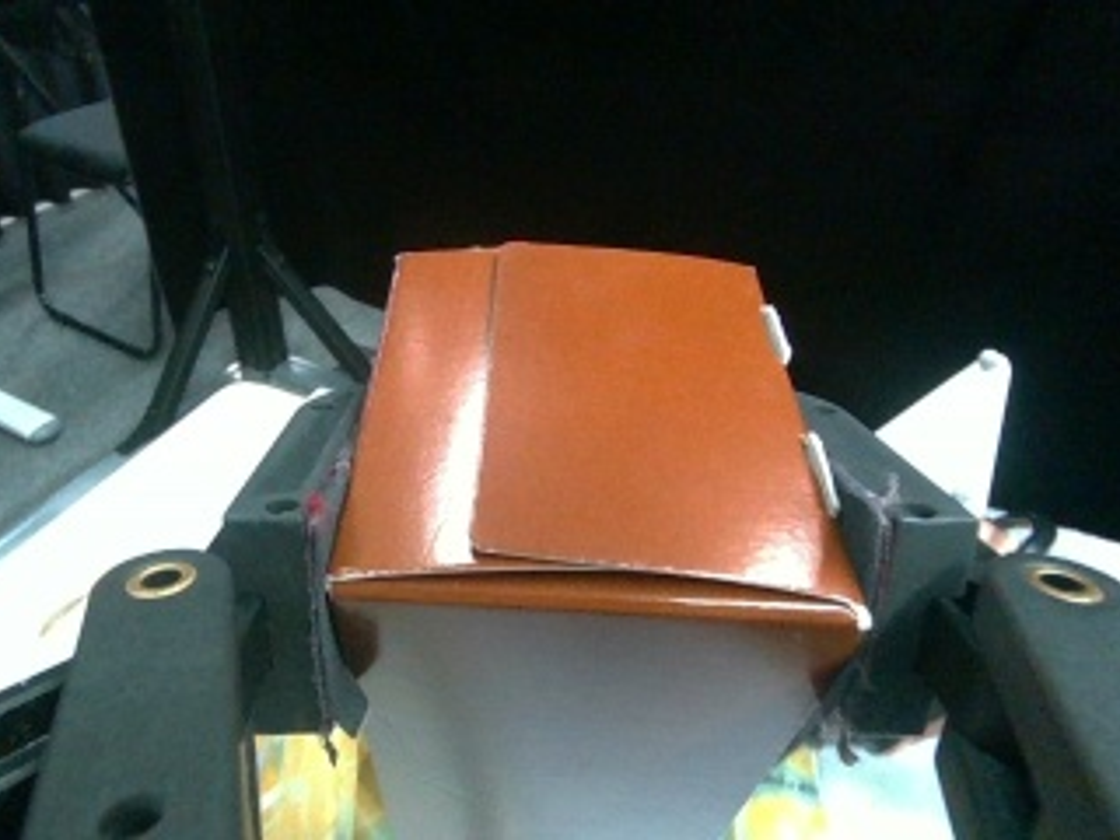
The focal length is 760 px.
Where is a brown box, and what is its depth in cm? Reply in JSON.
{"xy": [600, 600], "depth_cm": 7.4}
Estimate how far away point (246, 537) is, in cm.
7.3
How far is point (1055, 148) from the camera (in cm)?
86.0
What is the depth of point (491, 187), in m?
1.283
